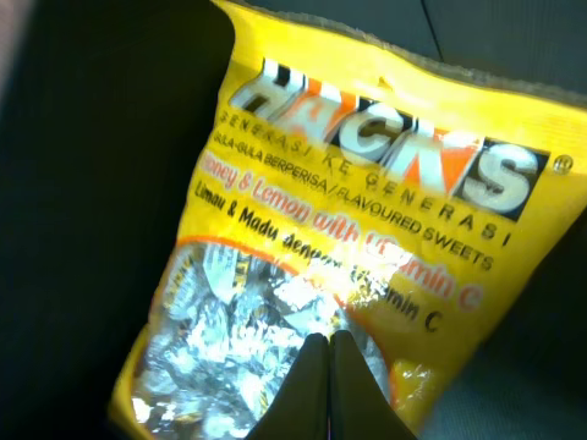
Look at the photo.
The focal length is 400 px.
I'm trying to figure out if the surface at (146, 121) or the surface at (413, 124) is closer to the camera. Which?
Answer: Of the surface at (146, 121) and the surface at (413, 124), the shallower in depth is the surface at (413, 124).
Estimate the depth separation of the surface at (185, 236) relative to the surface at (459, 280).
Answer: The offset in depth of the surface at (185, 236) relative to the surface at (459, 280) is 3.6 cm.
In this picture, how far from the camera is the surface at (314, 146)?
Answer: The surface at (314, 146) has a depth from the camera of 10.3 cm.
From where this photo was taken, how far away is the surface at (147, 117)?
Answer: From the lens, the surface at (147, 117) is about 11.6 cm away.
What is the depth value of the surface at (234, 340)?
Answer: The camera depth at the surface at (234, 340) is 10.7 cm.
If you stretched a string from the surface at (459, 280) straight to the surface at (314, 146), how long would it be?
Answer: The straight-line distance between the surface at (459, 280) and the surface at (314, 146) is 4.9 cm.
